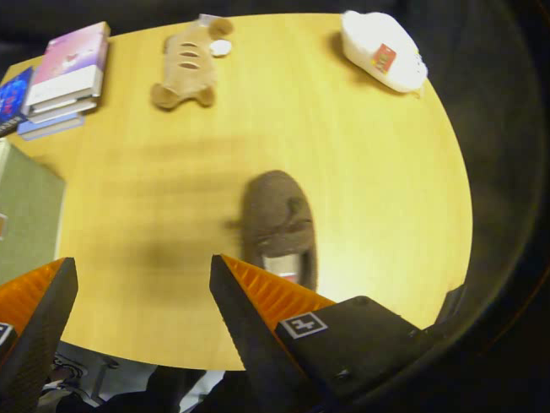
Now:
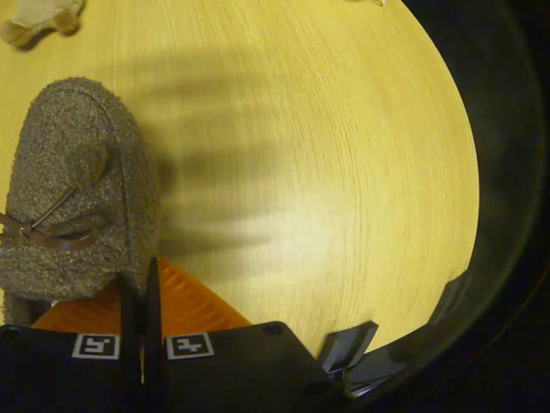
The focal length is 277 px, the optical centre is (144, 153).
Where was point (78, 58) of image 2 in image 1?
[215, 128]
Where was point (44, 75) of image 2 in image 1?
[186, 137]
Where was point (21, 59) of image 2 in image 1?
[161, 117]
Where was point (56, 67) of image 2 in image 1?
[196, 131]
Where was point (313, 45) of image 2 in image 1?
[370, 134]
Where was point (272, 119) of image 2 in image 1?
[343, 183]
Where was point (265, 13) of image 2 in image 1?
[343, 109]
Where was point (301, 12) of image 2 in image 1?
[365, 108]
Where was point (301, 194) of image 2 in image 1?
[357, 229]
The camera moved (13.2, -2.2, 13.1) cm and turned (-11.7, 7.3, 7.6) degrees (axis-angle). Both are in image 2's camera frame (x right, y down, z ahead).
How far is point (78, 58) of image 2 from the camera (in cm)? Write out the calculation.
Same point in image 1: (215, 128)
Lens distortion: too large to triangulate
Estimated depth ~ 31.4 cm
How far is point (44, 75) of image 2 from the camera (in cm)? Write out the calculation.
Same point in image 1: (186, 137)
Lens distortion: too large to triangulate
Estimated depth ~ 32.5 cm
